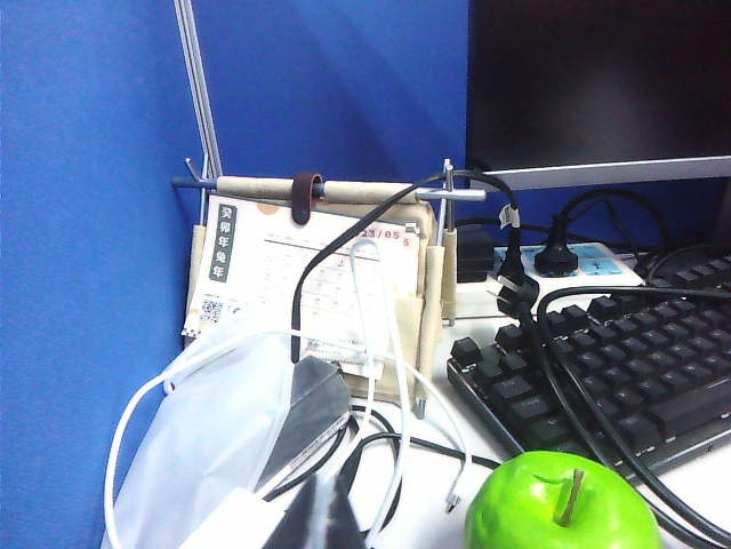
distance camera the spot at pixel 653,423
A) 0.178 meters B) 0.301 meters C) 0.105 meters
B
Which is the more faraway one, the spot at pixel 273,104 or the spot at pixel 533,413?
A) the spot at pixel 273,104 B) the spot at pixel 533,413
A
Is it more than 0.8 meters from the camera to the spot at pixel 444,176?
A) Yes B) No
B
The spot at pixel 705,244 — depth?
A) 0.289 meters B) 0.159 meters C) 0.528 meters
C
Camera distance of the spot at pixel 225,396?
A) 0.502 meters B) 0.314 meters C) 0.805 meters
B
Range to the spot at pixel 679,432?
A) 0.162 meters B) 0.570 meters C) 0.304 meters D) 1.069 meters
C
